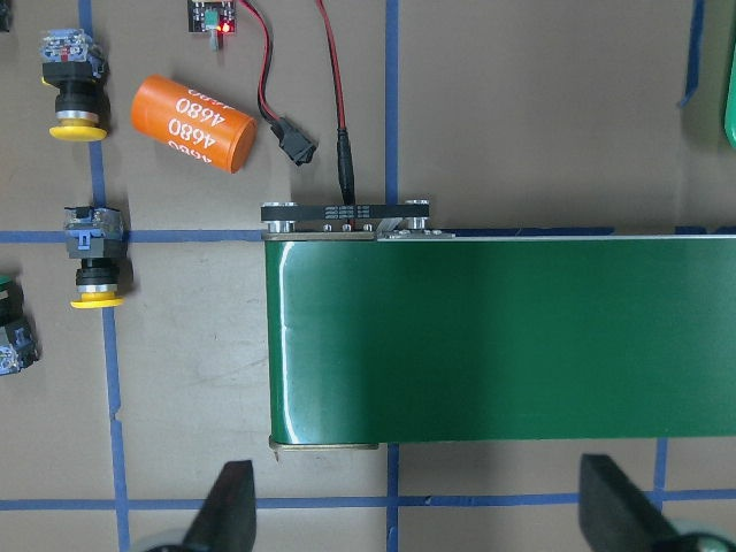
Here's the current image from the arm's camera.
Query: If you covered the half of the photo that does show the small circuit board at pixel (211, 20), which half would stay visible, left or right?
[A] right [B] left
Result: A
Query: Which edge of the photo, left or right, is the plain orange cylinder at pixel (169, 112) farther from?
[A] left [B] right
Result: B
Query: For the small circuit board at pixel (211, 20) to be deleted by the crop, which half of the frame should be trimmed off, right or left?
[A] left [B] right
Result: A
